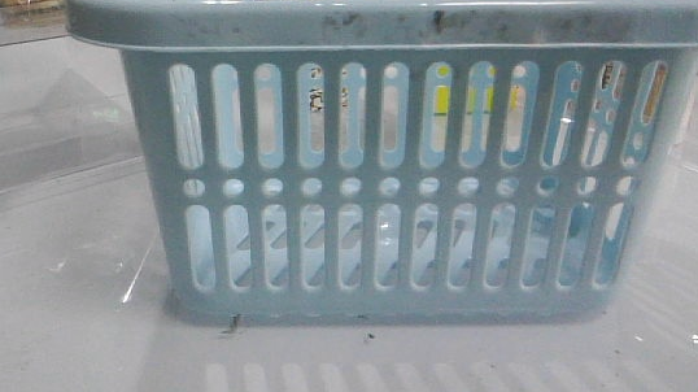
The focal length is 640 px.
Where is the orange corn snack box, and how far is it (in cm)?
(651, 100), 29.3 cm
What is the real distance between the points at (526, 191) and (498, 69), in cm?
6.7
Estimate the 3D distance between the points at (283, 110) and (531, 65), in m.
0.112
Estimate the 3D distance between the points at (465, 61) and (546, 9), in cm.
4.1
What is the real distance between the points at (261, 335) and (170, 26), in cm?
17.8
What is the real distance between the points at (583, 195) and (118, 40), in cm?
22.8
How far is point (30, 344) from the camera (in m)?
0.340
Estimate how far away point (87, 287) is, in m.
0.388
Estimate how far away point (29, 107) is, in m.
0.673
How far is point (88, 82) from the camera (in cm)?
74.3
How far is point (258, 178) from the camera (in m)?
0.308
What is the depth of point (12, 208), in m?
0.477
